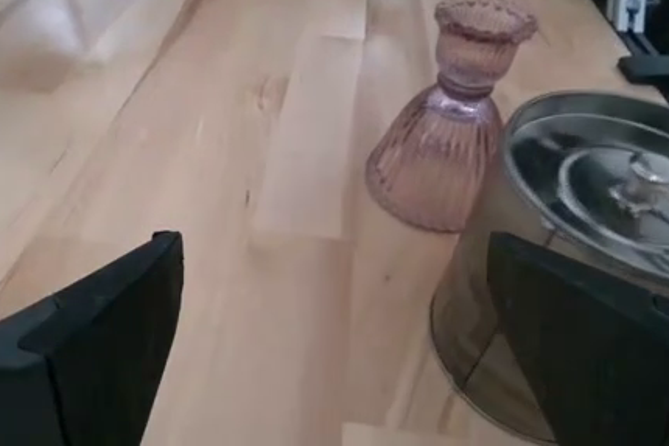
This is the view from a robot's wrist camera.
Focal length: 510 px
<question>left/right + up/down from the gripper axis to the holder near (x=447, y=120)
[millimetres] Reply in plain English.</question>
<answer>To line the gripper up with the holder, it should move 56 millimeters right and 1 millimeter up.</answer>
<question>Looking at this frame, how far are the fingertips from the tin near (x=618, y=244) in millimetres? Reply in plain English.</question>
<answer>From the fingertips, the distance to the tin comes to 71 millimeters.</answer>
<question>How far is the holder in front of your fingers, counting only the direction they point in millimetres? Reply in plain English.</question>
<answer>Along the tool axis, the holder sits beyond the tool tip by 118 millimeters.</answer>
